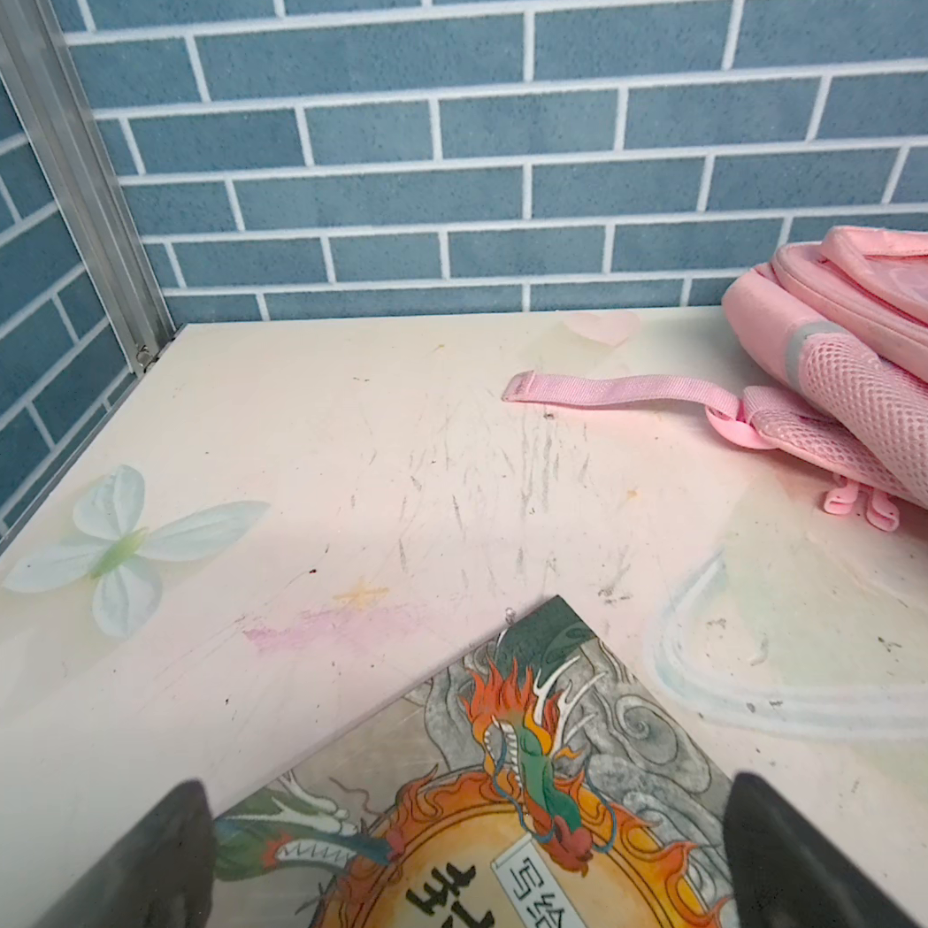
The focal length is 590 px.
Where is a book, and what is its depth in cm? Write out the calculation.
Position in the image: (517, 805)
Edges: (292, 769), (717, 769)
Apparent size = 717 - 292 = 425 px
Real size ≈ 14.1 cm
Distance from the camera = focal length × real size / apparent size = 590 × 14.1 / 425 = 19.6 cm
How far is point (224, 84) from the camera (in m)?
0.401
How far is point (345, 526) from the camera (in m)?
0.291
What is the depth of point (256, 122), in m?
0.413
